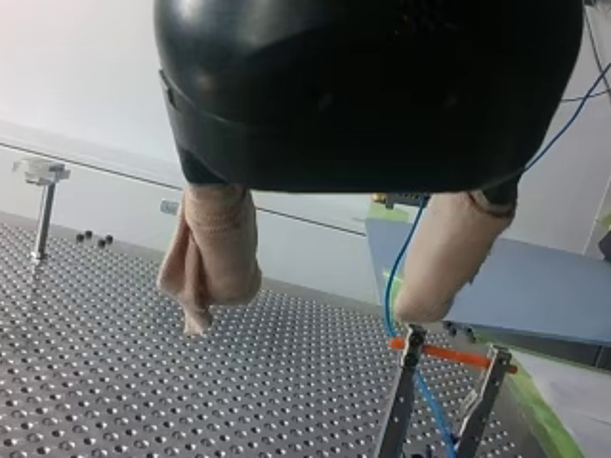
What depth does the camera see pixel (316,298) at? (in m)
0.80 m

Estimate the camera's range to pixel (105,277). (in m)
0.67 m

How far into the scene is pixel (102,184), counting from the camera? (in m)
1.27 m

